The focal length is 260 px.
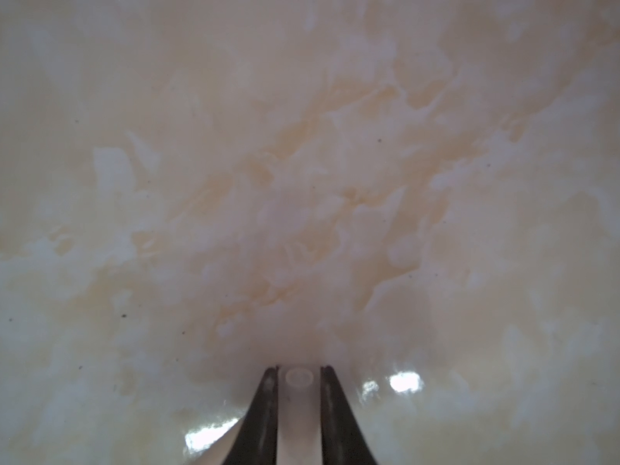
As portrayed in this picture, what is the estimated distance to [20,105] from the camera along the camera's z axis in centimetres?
8.3

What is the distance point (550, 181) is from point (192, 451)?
16.4 cm

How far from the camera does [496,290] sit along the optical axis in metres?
0.102

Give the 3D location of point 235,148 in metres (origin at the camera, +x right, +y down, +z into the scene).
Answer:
(-0.026, -0.027, 0.090)

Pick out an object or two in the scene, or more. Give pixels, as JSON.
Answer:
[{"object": "clear cap", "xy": [298, 406]}]

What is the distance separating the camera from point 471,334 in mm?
102

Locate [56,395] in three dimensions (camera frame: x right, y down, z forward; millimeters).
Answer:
(-94, 56, 91)

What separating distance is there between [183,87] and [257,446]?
102 mm

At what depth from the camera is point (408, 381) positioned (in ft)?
0.333

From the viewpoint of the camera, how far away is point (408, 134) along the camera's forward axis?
9.5cm

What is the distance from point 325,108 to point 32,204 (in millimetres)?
106

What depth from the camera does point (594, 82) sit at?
0.099 meters

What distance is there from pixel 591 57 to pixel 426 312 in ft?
0.340

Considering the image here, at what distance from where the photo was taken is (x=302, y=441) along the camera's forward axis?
99mm

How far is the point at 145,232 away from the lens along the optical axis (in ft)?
0.293
